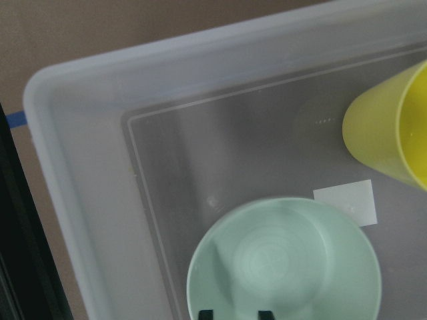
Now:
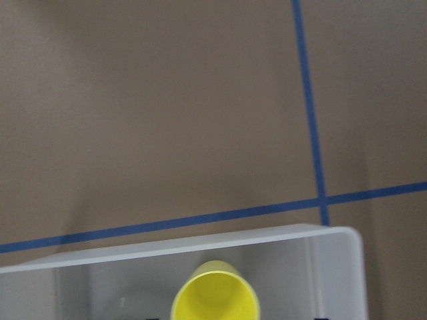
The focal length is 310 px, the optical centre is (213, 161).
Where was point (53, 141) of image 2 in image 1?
out of view
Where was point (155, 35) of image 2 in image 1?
out of view
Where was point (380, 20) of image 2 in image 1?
out of view
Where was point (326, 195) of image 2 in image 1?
out of view
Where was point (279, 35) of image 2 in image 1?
out of view
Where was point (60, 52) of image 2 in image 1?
out of view
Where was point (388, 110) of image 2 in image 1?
out of view
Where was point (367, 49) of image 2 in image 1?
out of view
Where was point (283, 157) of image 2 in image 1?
out of view
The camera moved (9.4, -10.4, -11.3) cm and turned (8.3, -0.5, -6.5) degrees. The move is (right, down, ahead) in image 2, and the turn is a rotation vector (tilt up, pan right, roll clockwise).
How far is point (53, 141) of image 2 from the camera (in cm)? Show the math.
Same point in image 1: out of view, so can't triangulate
Depth: about 34.7 cm
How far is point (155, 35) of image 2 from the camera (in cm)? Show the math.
Same point in image 1: out of view, so can't triangulate
Depth: about 35.7 cm
